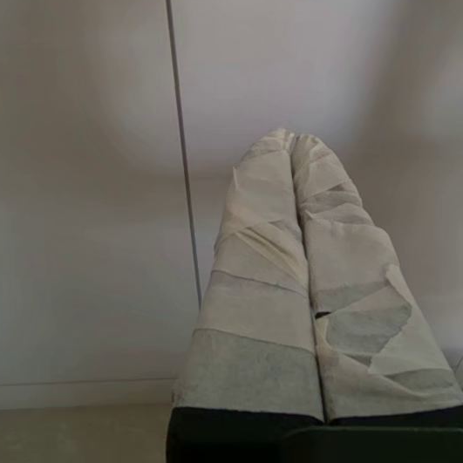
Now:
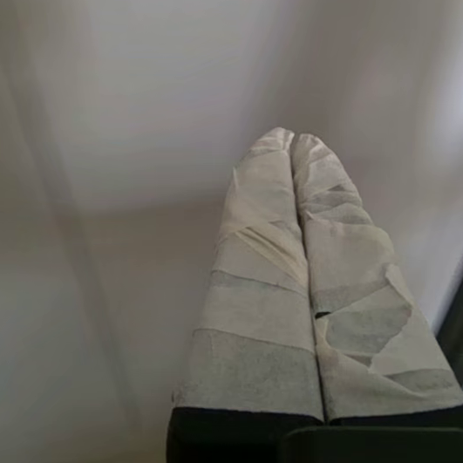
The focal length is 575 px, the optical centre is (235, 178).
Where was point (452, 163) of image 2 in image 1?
out of view
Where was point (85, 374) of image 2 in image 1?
[170, 314]
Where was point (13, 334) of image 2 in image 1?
[116, 262]
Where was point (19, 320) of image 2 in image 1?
[123, 250]
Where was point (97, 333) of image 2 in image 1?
[188, 275]
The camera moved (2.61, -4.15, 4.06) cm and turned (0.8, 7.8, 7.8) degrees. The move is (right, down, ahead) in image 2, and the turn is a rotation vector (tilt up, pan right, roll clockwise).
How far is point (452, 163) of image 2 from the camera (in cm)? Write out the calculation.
In image 1: out of view, so can't triangulate
Estimated depth ≈ 68.4 cm
